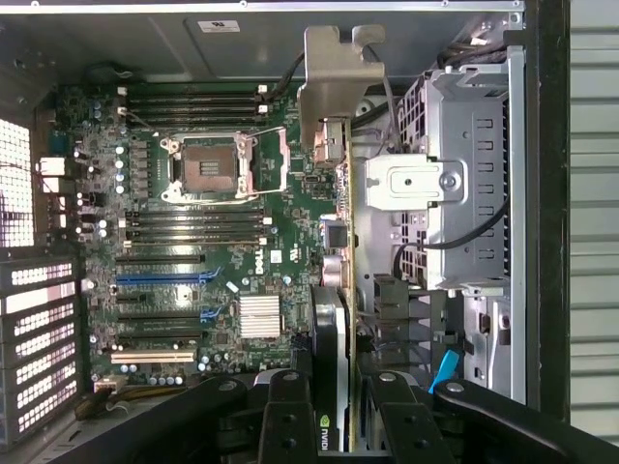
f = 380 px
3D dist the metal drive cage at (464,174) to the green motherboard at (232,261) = 243 mm
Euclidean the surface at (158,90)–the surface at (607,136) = 505 mm
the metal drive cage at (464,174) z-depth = 329 mm
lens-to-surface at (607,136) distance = 433 mm
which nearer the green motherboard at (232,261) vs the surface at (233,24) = the surface at (233,24)
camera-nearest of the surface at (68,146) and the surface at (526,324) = the surface at (526,324)
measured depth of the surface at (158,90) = 397 mm
